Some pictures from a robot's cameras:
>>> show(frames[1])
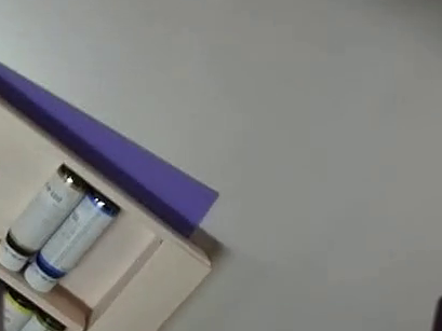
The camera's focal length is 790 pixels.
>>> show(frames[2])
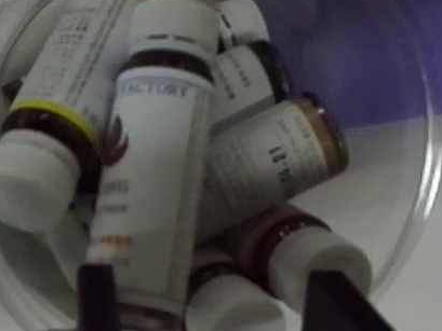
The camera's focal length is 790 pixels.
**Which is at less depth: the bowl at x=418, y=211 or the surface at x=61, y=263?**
Looking at the bowl at x=418, y=211 and the surface at x=61, y=263, what sits nearer the lens is the surface at x=61, y=263.

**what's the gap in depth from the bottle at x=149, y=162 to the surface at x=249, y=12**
The offset in depth of the surface at x=249, y=12 relative to the bottle at x=149, y=162 is 5.9 centimetres.

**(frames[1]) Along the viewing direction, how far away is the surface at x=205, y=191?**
The distance between the lens and the surface at x=205, y=191 is 53.4 centimetres.

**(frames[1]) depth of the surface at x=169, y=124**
Seen from the camera, the surface at x=169, y=124 lies at a depth of 52.0 centimetres.

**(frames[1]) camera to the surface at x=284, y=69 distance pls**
The scene depth at the surface at x=284, y=69 is 52.1 centimetres.

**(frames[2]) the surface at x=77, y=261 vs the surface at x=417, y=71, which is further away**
Between the surface at x=417, y=71 and the surface at x=77, y=261, the one that lies farther from the camera is the surface at x=417, y=71.

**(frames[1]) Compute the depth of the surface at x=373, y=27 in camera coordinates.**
Looking through the camera, the surface at x=373, y=27 is about 52.1 centimetres away.

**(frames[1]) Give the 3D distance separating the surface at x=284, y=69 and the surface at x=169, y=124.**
The real-world distance between the surface at x=284, y=69 and the surface at x=169, y=124 is approximately 7.9 centimetres.

